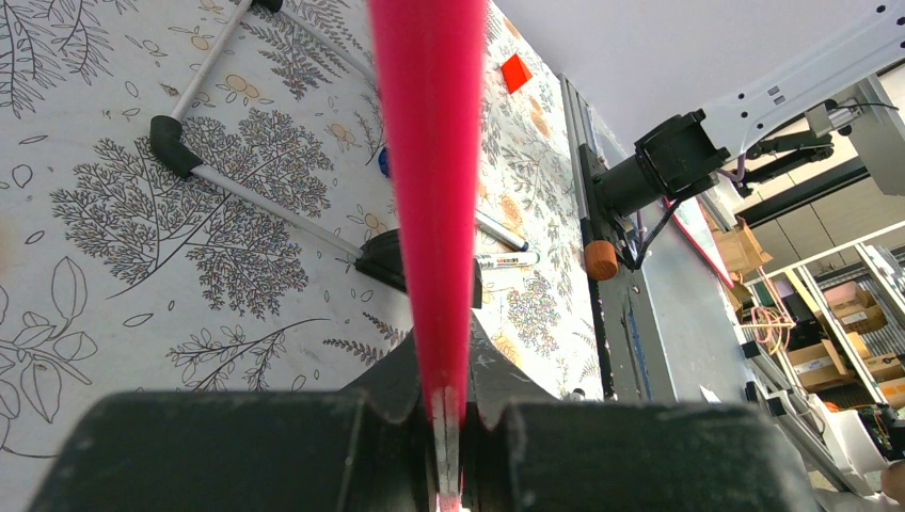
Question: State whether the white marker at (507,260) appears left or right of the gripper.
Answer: Right.

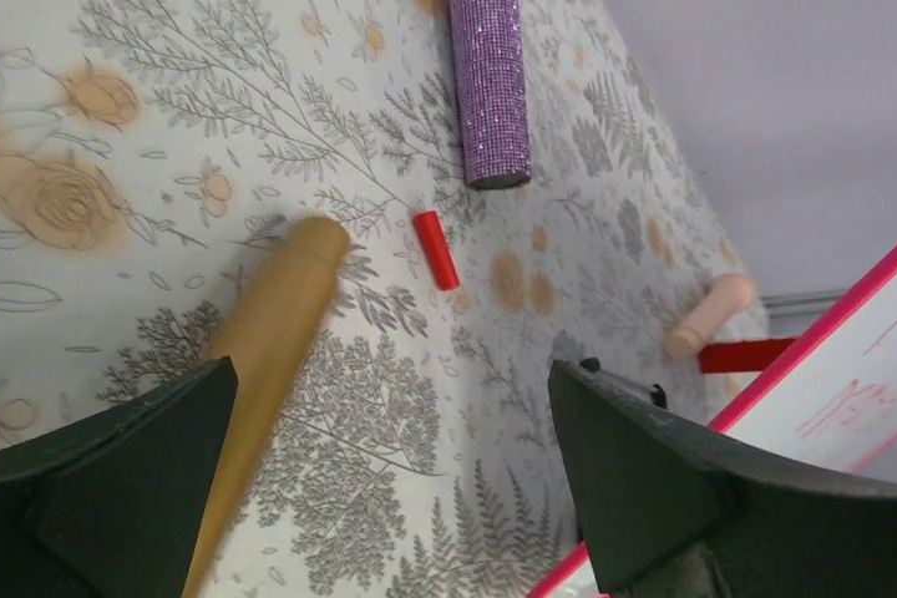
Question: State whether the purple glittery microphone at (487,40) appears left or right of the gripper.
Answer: Right.

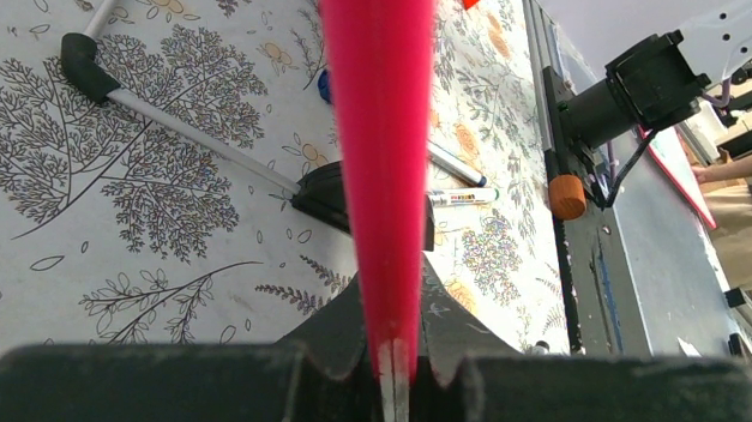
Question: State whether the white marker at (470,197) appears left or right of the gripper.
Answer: Right.

